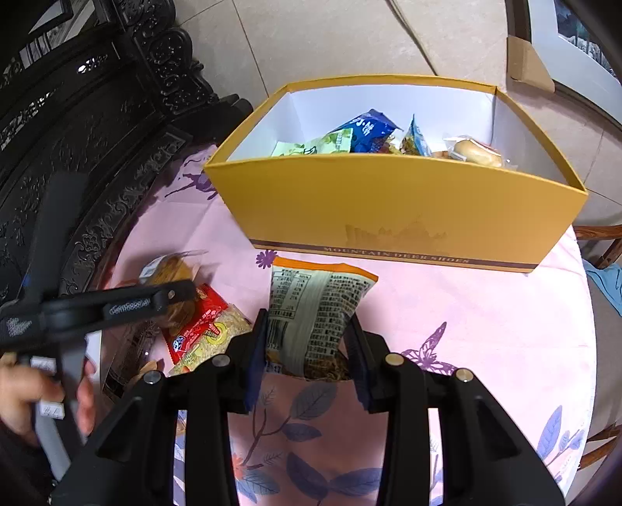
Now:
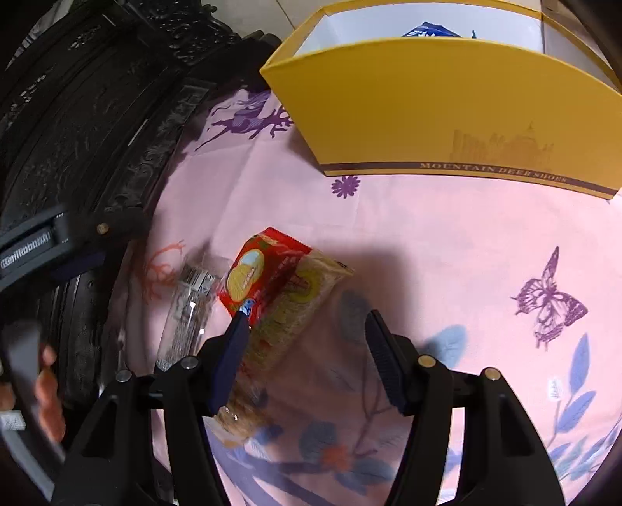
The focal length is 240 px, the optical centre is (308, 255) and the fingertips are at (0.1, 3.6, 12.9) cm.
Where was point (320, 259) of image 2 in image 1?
[233, 315]
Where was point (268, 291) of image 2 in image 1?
[195, 332]
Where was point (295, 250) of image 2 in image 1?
[216, 305]
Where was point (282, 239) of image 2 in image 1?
[210, 294]
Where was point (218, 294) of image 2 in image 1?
[161, 328]
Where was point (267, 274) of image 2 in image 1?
[195, 320]
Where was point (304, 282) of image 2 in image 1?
[217, 330]
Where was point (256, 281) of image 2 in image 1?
[187, 323]
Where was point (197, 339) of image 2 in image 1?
[143, 359]
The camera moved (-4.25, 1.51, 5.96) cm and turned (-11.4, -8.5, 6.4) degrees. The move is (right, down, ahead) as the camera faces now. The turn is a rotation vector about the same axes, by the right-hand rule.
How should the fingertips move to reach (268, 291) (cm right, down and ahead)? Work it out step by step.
Match in image 1: (195, 332)
Lens distortion: too large to triangulate
Estimated depth: about 17.0 cm
Right of the camera = (x - centre x) * depth / focal length = (268 - 308) * 17.0 / 240 = -2.8 cm
Down from the camera = (y - centre y) * depth / focal length = (291 - 255) * 17.0 / 240 = 2.5 cm
From the fingertips = (right, down, depth) - fingertips = (-2.8, 2.5, 17.0) - (0.1, 3.6, 12.9) = (-2.9, -1.1, 4.1) cm
Would closing now pinch that exact spot? no
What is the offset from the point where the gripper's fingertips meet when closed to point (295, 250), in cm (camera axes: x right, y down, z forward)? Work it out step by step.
Match in image 1: (216, 305)
Lens distortion: too large to triangulate
Estimated depth: about 17.8 cm
Right of the camera = (x - centre x) * depth / focal length = (295 - 308) * 17.8 / 240 = -1.0 cm
Down from the camera = (y - centre y) * depth / focal length = (250 - 255) * 17.8 / 240 = -0.4 cm
From the fingertips = (right, down, depth) - fingertips = (-1.0, -0.4, 17.8) - (0.1, 3.6, 12.9) = (-1.1, -4.0, 4.9) cm
Would closing now pinch that exact spot? no
